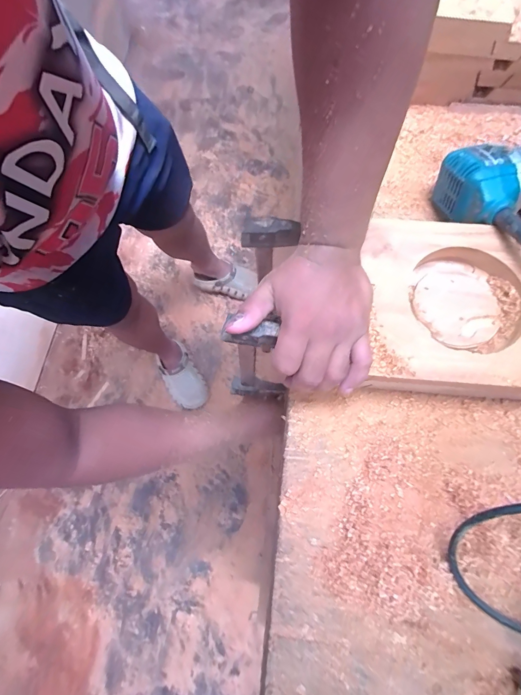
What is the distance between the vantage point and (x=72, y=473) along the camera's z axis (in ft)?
1.212

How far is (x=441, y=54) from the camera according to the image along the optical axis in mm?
402

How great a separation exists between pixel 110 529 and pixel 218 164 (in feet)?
4.870

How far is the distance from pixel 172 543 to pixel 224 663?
36.2cm

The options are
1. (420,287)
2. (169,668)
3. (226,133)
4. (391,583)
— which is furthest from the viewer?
(226,133)

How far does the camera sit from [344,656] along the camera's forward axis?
28.3 centimetres

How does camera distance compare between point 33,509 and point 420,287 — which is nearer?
point 420,287

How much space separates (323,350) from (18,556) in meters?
1.306

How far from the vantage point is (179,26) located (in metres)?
1.768

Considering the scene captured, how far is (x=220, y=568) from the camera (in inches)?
41.12

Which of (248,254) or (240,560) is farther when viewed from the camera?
(248,254)

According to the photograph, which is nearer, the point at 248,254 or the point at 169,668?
the point at 169,668

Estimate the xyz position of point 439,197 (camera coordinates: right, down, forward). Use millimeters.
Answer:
(209, -175, 391)

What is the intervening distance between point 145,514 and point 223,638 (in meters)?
0.428

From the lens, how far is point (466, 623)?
11.36 inches

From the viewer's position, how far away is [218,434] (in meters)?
0.461

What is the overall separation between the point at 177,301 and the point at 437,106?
1.039 metres

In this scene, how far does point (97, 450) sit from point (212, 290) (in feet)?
3.054

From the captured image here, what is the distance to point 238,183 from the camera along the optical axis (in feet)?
4.791

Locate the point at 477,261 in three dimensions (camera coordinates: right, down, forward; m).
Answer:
(0.228, -0.090, 0.351)

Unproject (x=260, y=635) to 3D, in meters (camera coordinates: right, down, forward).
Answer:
(-0.001, 0.845, 0.981)

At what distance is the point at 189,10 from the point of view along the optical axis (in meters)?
1.795

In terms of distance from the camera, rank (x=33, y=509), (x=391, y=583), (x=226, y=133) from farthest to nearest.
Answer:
(x=226, y=133), (x=33, y=509), (x=391, y=583)
